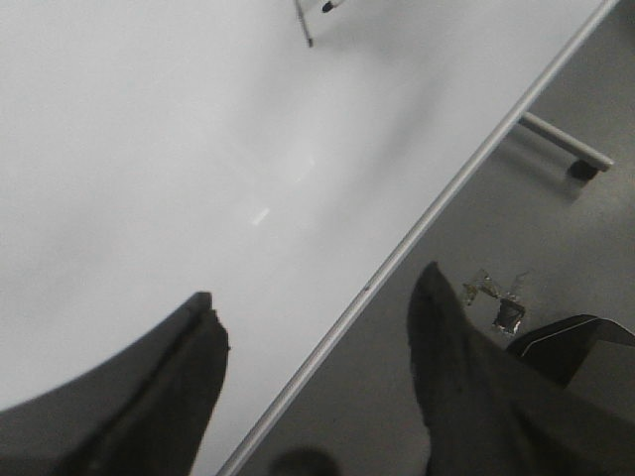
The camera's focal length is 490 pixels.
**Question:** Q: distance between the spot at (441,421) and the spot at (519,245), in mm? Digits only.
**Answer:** 1147

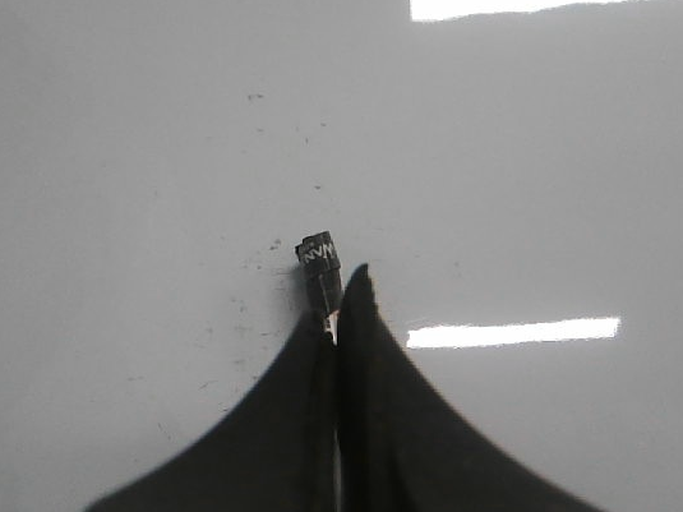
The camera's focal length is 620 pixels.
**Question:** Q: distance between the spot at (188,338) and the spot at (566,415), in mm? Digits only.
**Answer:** 204

